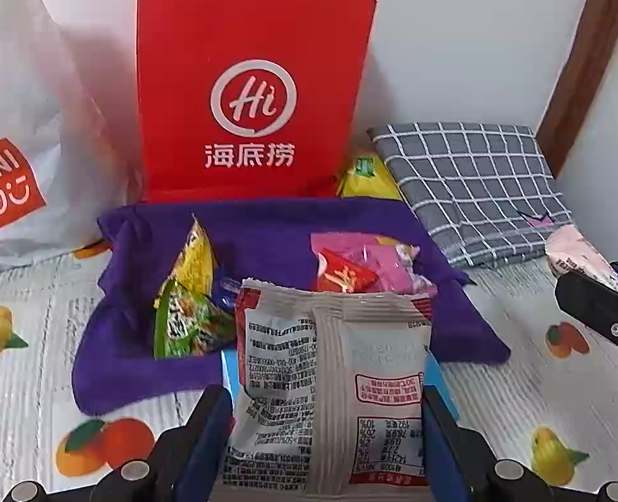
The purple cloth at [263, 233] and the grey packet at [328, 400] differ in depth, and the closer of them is the grey packet.
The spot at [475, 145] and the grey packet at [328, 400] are 22.3 inches apart.
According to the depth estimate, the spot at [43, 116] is 10.7 inches from the camera.
